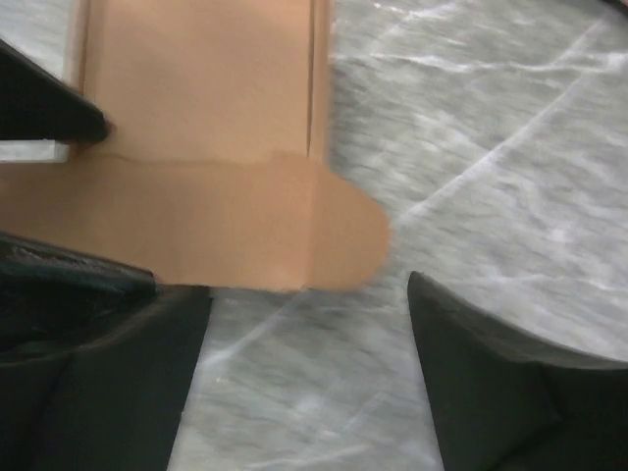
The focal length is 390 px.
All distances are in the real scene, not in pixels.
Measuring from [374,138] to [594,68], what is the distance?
0.569 ft

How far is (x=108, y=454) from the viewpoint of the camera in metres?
0.082

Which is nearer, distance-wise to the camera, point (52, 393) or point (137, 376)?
point (52, 393)

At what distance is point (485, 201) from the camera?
250mm

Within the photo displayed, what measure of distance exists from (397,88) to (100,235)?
196mm

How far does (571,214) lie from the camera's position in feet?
0.844

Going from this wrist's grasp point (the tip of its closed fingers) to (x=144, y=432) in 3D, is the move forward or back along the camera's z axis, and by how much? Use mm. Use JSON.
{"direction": "back", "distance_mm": 52}

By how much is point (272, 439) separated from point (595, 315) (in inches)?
8.65

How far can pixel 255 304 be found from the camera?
0.224m

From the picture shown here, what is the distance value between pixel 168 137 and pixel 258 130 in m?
0.038

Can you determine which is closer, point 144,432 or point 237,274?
point 144,432

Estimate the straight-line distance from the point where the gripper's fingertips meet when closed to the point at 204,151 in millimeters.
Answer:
68

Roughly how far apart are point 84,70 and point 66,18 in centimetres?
9.9

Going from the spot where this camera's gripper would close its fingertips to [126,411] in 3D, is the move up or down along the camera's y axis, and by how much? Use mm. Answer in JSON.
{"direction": "down", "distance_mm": 23}

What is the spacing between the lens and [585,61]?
0.272 meters

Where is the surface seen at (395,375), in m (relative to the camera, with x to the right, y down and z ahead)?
(0.045, 0.085, 0.230)

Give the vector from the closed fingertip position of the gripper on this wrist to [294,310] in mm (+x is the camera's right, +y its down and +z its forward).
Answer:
(-10, 27, 78)

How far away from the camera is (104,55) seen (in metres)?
0.167

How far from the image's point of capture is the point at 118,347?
0.084 m

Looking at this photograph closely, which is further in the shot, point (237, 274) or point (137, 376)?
point (237, 274)

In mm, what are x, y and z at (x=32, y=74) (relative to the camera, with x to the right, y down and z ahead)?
(-104, -57, 137)

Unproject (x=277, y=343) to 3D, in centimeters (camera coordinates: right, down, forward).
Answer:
(-2.6, 6.4, 22.3)

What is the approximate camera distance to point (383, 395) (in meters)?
0.228

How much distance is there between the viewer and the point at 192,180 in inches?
5.99

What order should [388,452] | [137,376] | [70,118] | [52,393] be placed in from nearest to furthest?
[52,393] < [137,376] < [70,118] < [388,452]

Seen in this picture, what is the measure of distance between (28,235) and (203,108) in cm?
8.4

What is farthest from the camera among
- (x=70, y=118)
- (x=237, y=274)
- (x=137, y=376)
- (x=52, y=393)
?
(x=70, y=118)
